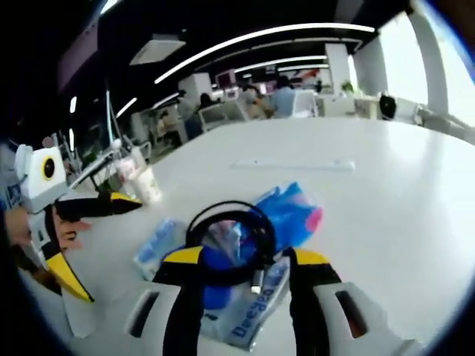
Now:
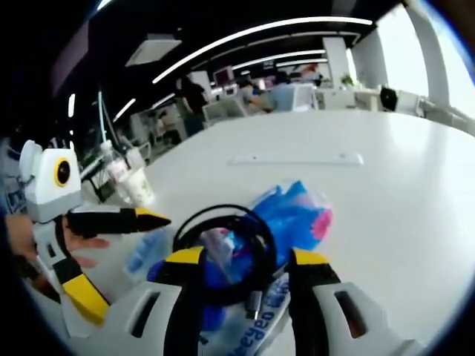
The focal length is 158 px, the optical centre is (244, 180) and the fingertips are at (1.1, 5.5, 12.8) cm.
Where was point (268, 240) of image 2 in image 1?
[269, 231]
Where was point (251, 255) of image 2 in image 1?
[254, 243]
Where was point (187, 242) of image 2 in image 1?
[195, 236]
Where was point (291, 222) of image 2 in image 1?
[288, 217]
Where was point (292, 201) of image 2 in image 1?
[289, 199]
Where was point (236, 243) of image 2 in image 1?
[242, 233]
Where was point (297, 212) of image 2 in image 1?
[293, 209]
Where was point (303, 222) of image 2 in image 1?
[298, 218]
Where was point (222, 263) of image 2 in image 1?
[229, 249]
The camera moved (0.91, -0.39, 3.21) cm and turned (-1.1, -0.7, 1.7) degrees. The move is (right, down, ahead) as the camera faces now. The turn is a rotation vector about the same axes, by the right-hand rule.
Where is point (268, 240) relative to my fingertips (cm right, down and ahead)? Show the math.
Match in image 1: (269, 231)
Lens distortion: too large to triangulate
Depth by eye ≈ 13.8 cm
Right of the camera ≈ 2.2 cm
Down from the camera ≈ 5.6 cm
From the fingertips = (right, down, depth) − fingertips = (2.2, 5.6, 13.8) − (1.1, 5.5, 12.8) = (1.1, 0.1, 1.0) cm
Between the fingers? maybe
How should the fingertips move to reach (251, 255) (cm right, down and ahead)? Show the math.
Match in image 1: (254, 243)
Lens distortion: too large to triangulate
Depth by eye ≈ 13.6 cm
Right of the camera ≈ 0.6 cm
Down from the camera ≈ 7.0 cm
From the fingertips = (right, down, depth) − fingertips = (0.6, 7.0, 13.6) − (1.1, 5.5, 12.8) = (-0.5, 1.5, 0.8) cm
Between the fingers? maybe
